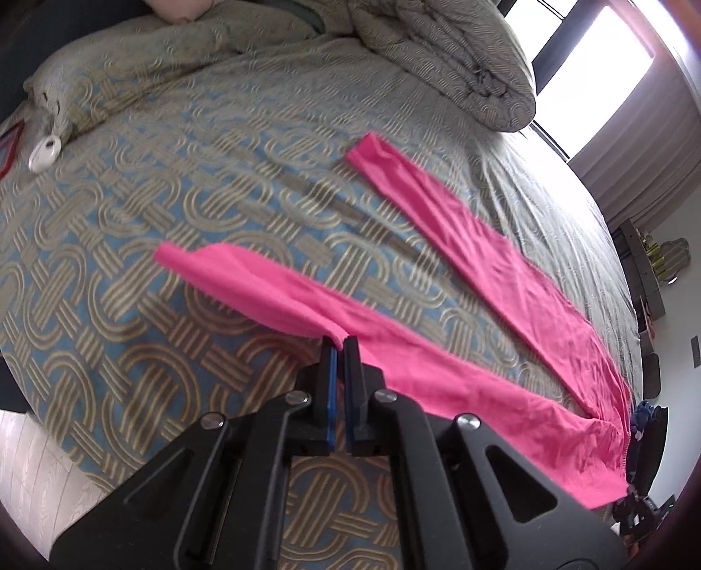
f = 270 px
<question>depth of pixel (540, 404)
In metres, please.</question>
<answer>0.204 m</answer>
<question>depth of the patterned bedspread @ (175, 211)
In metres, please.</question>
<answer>0.198 m</answer>
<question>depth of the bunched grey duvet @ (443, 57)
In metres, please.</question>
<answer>0.539 m</answer>
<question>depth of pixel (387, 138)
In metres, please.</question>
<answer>0.364 m</answer>
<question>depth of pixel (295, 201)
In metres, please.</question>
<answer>0.247 m</answer>
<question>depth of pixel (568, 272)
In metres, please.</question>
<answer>0.406 m</answer>
